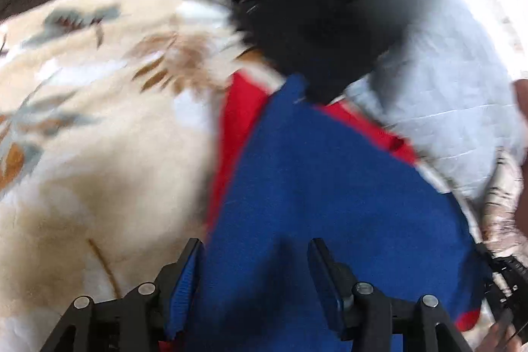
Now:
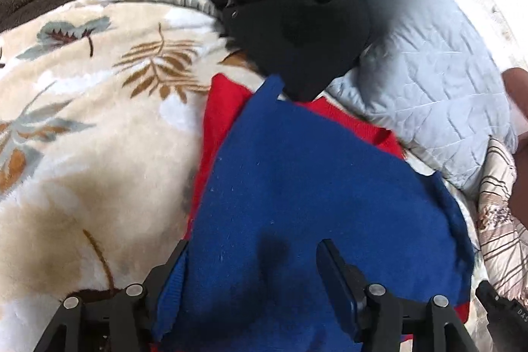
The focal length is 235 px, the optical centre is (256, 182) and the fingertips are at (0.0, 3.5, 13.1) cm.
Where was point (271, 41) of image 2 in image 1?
[291, 39]
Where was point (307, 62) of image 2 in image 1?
[327, 64]
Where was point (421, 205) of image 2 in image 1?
[432, 214]
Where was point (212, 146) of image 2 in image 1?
[232, 148]
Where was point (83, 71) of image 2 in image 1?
[91, 61]
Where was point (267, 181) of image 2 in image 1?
[287, 184]
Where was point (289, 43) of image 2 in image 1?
[310, 42]
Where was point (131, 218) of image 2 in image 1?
[141, 227]
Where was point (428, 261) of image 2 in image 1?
[436, 271]
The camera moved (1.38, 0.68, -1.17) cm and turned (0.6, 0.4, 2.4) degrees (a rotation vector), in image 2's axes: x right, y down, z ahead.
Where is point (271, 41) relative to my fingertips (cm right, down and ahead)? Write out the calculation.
Same point in image 1: (291, 39)
Lens distortion: too large to triangulate
Estimated depth ≈ 27.6 cm
Right of the camera ≈ 2.0 cm
Down from the camera ≈ -19.0 cm
Offset = (right, down, depth) − fingertips = (2.0, -19.0, 27.6) − (0.0, 3.5, 13.1) = (2.0, -22.5, 14.5) cm
Would the fingertips close on that exact spot? no
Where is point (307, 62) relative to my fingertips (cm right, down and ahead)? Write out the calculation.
Same point in image 1: (327, 64)
Lens distortion: too large to triangulate
Estimated depth ≈ 27.1 cm
Right of the camera ≈ 6.6 cm
Down from the camera ≈ -15.4 cm
Offset = (right, down, depth) − fingertips = (6.6, -15.4, 27.1) − (0.0, 3.5, 13.1) = (6.6, -18.9, 14.0) cm
Would the fingertips close on that exact spot? no
